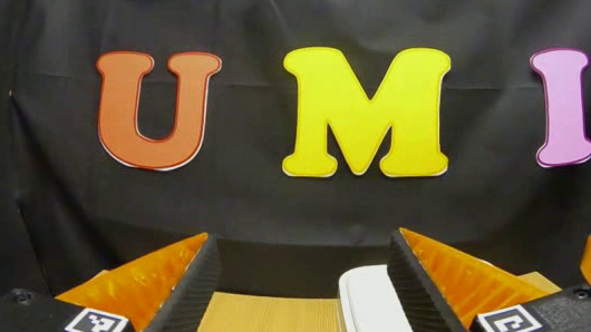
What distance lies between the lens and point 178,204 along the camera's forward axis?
0.747 meters

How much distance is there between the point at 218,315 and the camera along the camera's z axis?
2.156ft

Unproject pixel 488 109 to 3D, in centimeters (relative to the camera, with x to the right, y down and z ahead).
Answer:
(40.8, -11.5, 66.7)

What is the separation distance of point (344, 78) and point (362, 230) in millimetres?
358

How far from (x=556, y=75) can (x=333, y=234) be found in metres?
0.606

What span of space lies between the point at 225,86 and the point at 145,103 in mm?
196

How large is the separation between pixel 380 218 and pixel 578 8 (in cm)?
68.2

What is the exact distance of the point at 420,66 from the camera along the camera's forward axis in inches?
26.07

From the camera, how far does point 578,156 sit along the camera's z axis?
604mm

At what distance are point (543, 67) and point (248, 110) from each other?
25.02 inches

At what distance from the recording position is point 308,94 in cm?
68.5

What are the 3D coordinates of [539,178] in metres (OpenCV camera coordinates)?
(0.522, 0.065, 0.652)

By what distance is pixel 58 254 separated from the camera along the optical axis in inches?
30.64

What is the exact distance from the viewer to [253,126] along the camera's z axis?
0.714m

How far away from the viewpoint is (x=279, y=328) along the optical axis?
24.47 inches

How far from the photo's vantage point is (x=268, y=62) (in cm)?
68.7

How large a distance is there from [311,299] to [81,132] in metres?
0.680

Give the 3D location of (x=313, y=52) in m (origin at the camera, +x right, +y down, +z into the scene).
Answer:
(0.036, -0.251, 0.668)
